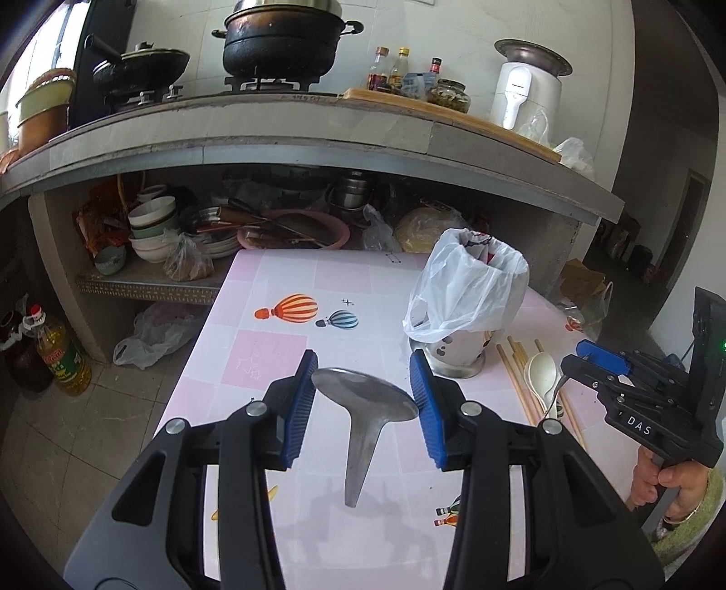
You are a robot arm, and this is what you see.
The large metal spoon located at 368,402 appears at a camera distance of 4.1 in.
As far as I can tell, the pink table located at 272,354 is 13.0 in from the camera.
Measured point to point, the large metal spoon located at 368,402 and the pink table located at 272,354 are 10.2 in apart.
The photo places the point at 438,500 at a depth of 8.0 in.
Looking through the camera, the concrete counter located at 318,132 is about 14.0 in away.
Measured from the camera, the point at 478,226 is 34.6 in away.
Between the point at 358,422 and the point at 545,232, the more distant from the lens is the point at 545,232.
The point at 356,511 sits 7.4 in from the camera.
